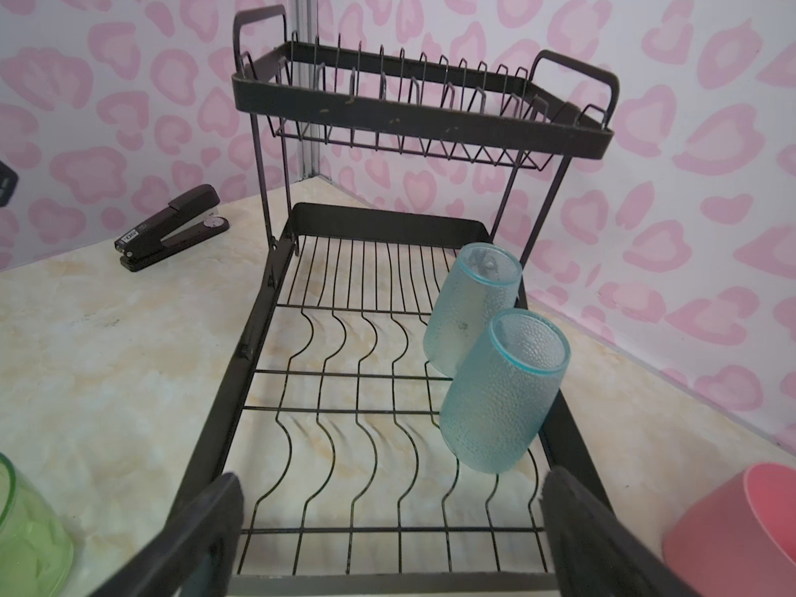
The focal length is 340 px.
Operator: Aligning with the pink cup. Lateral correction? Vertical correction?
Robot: right 22.5 cm and down 13.3 cm
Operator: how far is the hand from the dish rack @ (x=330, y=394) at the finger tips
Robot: 23.7 cm
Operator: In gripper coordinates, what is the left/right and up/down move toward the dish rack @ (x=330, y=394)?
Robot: left 5.4 cm and down 13.3 cm
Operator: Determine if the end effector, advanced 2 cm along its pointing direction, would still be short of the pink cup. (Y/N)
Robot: Y
